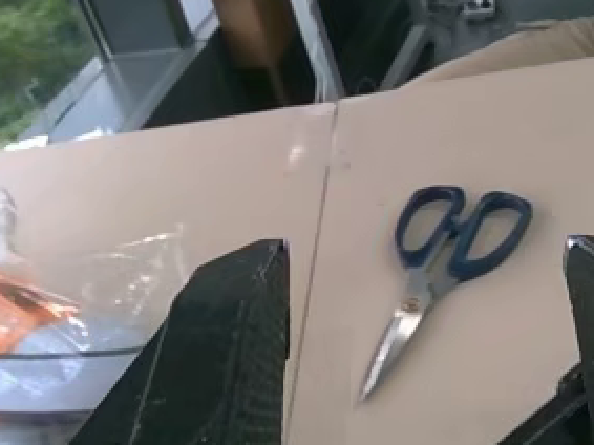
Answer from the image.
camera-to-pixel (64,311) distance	41 centimetres.
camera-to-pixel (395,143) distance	58 centimetres.
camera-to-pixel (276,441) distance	8 centimetres.
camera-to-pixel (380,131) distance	60 centimetres.
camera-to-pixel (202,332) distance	8 centimetres.
